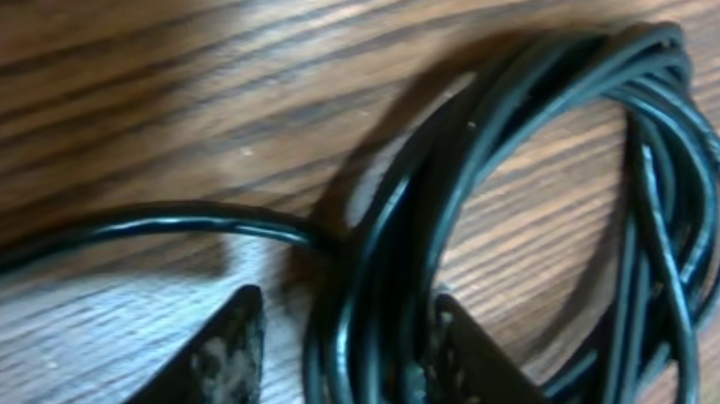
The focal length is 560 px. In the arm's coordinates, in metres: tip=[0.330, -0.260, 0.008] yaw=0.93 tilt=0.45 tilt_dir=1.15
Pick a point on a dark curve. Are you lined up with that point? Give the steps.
Dark curve: at (566, 67)
Where the gripper would land: (326, 286)
Error right in the picture ≈ 0.052 m
Error up in the picture ≈ 0.035 m
Picture right, in the arm's axes = (cos(yaw), sin(yaw)) = (cos(0.93), sin(0.93)) = (0.598, 0.802)
Picture up, in the arm's axes = (-sin(yaw), cos(yaw)) = (-0.802, 0.598)
Move = error right × picture right + error up × picture up = 0.052 × (0.598, 0.802) + 0.035 × (-0.802, 0.598) = (0.003, 0.063) m
Target = tip + move = (0.330, -0.260) + (0.003, 0.063) = (0.333, -0.197) m
Length of the move = √(0.003² + 0.063²) = 0.063 m
Lined up (within 0.02 m)? 0.063 ≥ 0.02, so no
